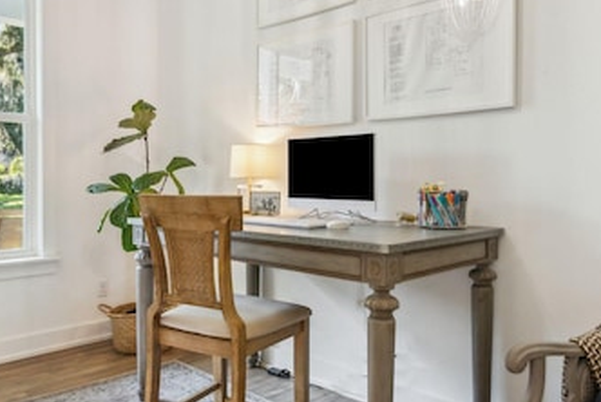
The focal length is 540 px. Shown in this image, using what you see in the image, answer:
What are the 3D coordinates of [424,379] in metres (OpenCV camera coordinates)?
(0.54, 0.79, 2.43)

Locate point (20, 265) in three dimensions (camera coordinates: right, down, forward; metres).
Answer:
(-1.69, 0.38, 3.19)

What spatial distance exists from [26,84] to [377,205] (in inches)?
91.2

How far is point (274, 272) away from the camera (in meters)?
3.09

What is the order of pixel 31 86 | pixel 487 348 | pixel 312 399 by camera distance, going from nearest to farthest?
pixel 487 348, pixel 312 399, pixel 31 86

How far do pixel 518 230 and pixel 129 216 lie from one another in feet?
6.88

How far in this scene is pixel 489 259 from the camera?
2.14 metres

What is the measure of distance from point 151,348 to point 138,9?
266cm

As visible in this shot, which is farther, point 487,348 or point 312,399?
point 312,399

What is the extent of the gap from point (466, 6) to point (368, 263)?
1209 mm

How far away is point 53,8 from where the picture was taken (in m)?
3.27

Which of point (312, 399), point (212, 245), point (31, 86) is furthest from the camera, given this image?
point (31, 86)

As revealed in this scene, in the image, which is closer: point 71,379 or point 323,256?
point 323,256

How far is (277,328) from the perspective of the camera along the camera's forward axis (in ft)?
6.38

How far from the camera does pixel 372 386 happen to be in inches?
67.0

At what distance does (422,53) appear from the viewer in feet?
7.70

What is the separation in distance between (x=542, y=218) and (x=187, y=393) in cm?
183

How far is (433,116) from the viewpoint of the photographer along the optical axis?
7.73ft

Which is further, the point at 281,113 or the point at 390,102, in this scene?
the point at 281,113

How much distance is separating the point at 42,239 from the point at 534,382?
2.92 meters

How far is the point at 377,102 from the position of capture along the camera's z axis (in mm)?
2520

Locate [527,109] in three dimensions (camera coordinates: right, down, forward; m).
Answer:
(0.87, -0.36, 2.10)

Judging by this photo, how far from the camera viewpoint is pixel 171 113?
3.71m
